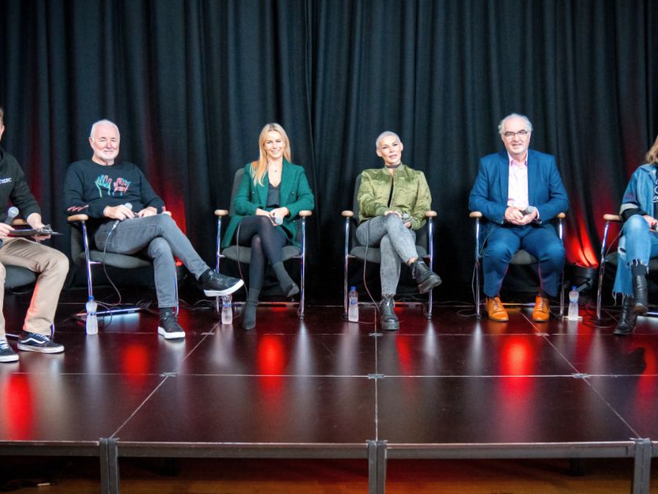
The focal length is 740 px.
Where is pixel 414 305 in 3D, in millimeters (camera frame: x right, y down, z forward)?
(569, 389, 4922)

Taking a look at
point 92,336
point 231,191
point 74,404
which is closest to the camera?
point 74,404

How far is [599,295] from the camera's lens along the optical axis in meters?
4.34

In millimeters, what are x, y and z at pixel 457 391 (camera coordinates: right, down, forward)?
(530, 595, 3047)

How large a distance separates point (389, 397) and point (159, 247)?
1815 mm

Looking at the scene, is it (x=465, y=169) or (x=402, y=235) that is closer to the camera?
(x=402, y=235)

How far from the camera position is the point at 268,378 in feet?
10.7

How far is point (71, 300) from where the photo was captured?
514 centimetres

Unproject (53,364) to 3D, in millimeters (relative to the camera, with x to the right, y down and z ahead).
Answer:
(-1274, 544, 3559)

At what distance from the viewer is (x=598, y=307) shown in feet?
14.3

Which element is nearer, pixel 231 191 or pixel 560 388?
pixel 560 388

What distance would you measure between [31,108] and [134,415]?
3.66 meters

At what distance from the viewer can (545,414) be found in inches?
108

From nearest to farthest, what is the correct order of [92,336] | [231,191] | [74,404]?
[74,404] < [92,336] < [231,191]

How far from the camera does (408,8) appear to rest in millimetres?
5359

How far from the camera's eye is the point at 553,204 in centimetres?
456

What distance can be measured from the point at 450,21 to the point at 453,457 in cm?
380

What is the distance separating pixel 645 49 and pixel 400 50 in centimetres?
186

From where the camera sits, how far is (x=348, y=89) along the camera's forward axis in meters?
5.48

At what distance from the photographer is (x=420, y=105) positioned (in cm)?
547

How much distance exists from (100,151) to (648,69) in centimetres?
395

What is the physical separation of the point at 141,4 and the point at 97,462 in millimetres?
3661

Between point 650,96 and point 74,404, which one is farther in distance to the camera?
point 650,96
